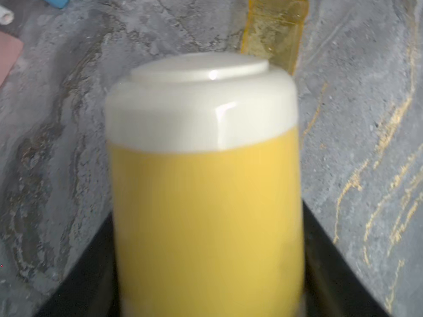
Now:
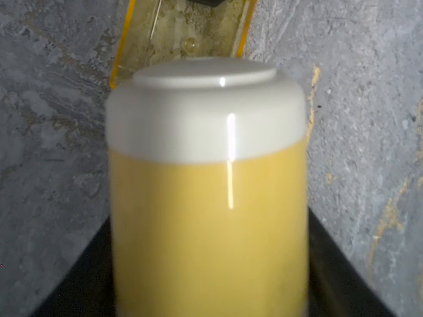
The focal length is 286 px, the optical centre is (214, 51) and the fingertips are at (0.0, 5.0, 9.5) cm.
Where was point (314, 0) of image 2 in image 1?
[331, 48]
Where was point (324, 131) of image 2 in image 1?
[323, 118]
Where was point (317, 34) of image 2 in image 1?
[329, 65]
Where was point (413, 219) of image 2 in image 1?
[368, 186]
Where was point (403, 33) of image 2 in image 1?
[377, 77]
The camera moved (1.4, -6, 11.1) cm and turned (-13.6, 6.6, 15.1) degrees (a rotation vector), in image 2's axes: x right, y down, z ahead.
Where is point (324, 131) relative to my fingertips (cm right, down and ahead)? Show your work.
Match in image 1: (323, 118)
Lens distortion: small
Corrected for the turn = (323, 118) rotated by (13.6, -6.6, -15.1) degrees = (290, 24)
Disparity in y = 24 - 131 = -107 px
Pixels from centre = 24 - 51 = -27 px
Depth = (focal length * move down - pixels from centre * move ahead) / disparity = (286 * (-6) - (-27) * 11.1) / (-107) = (-1716 - (-299.7)) / (-107) = -1416.3 / (-107) = 13.2 cm
Right of the camera: about 5.1 cm
Down from the camera: about 3.5 cm
From the fingertips = (right, down, depth) - fingertips = (5.1, 3.5, 13.2) - (0.0, 5.0, 9.5) = (5.1, -1.5, 3.7) cm
Would the fingertips close on that exact spot? no
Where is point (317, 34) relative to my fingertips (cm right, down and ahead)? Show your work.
Match in image 1: (329, 65)
Lens distortion: small
Corrected for the turn = (329, 65) rotated by (13.6, -6.6, -15.1) degrees = (286, -28)
Disparity in y = -28 - 34 = -62 px
Pixels from centre = -28 - 51 = -79 px
Depth = (focal length * move down - pixels from centre * move ahead) / disparity = (286 * (-6) - (-79) * 11.1) / (-62) = (-1716 - (-876.9)) / (-62) = -839.1 / (-62) = 13.5 cm
Right of the camera = (x - centre x) * depth / focal length = (317 - 214) * 13.5 / 286 = 4.9 cm
Down from the camera = (y - centre y) * depth / focal length = (34 - 51) * 13.5 / 286 = -0.8 cm
From the fingertips = (right, down, depth) - fingertips = (4.9, -0.8, 13.5) - (0.0, 5.0, 9.5) = (4.9, -5.8, 4.0) cm
Would the fingertips close on that exact spot? no
